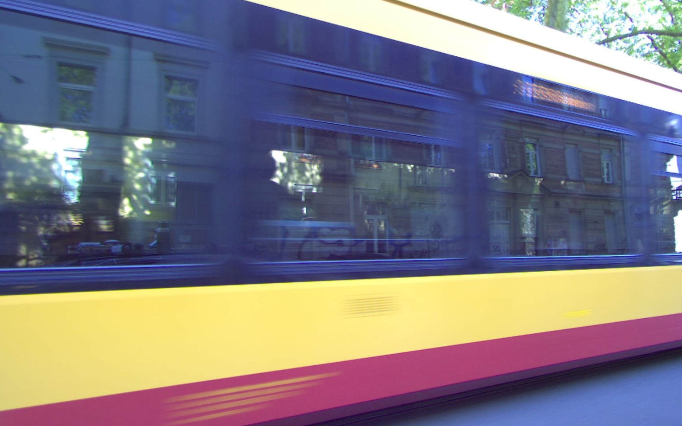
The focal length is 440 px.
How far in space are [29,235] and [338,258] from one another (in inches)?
62.9

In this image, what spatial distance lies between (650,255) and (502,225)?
2.09 m

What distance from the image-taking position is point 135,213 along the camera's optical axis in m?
2.32

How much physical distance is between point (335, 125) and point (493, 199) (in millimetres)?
1520

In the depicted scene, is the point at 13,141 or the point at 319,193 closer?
the point at 13,141

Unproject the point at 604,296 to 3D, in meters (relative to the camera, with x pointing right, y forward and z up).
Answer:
(2.50, 3.99, -0.76)

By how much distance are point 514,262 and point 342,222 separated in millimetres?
1556

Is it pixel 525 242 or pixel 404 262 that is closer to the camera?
pixel 404 262

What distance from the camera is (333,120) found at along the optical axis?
282 cm

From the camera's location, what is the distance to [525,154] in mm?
3597

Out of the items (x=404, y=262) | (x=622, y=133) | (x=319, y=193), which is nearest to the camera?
(x=319, y=193)

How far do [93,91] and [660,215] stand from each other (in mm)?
5780

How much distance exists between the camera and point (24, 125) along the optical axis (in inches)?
82.3

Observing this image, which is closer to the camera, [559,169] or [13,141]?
[13,141]

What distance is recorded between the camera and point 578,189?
7415mm

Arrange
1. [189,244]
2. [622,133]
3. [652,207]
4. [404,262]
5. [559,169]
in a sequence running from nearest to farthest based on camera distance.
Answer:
[189,244]
[404,262]
[622,133]
[652,207]
[559,169]

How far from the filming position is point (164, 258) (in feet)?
7.77

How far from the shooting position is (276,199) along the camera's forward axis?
4329 millimetres

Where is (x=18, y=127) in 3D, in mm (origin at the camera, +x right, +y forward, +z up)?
(-1484, 2118, 378)

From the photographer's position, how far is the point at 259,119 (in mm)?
4827

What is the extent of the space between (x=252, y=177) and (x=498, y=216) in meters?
2.72

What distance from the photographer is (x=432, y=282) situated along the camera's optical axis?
3.09 meters

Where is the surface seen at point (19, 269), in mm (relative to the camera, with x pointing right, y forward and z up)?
(-1479, 2101, -251)
